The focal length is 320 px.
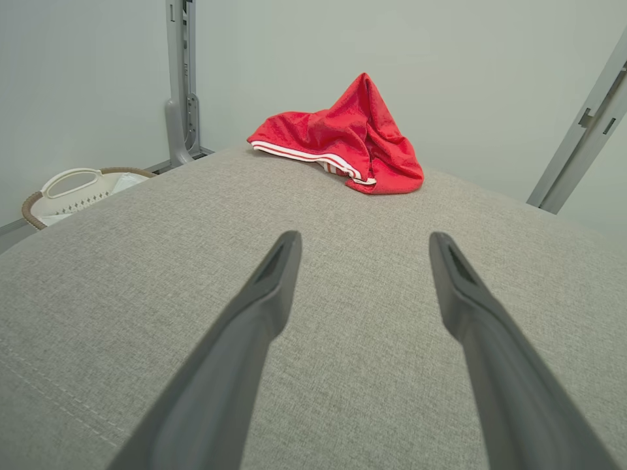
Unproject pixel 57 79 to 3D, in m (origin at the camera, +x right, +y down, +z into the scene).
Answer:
(-0.463, -0.282, 0.607)

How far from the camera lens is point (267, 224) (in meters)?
0.304

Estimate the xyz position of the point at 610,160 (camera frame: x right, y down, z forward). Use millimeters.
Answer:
(637, -161, 588)

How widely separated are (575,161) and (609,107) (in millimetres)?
123

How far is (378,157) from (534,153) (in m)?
0.473

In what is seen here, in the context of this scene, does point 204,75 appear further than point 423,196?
Yes

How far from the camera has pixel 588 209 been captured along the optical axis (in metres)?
0.652

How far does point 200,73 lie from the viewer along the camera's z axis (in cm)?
92.8

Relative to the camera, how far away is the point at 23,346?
8.25 inches

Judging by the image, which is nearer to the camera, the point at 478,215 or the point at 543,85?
the point at 478,215

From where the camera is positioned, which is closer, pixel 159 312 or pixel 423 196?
pixel 159 312

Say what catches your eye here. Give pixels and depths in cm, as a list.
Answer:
- garment (343, 136): 39.8 cm

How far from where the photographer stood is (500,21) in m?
0.566

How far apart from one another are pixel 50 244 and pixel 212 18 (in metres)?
0.803

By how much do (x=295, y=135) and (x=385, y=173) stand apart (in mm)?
133

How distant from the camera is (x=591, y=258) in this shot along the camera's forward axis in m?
0.334

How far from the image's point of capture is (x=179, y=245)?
0.275m

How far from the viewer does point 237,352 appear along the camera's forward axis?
68mm
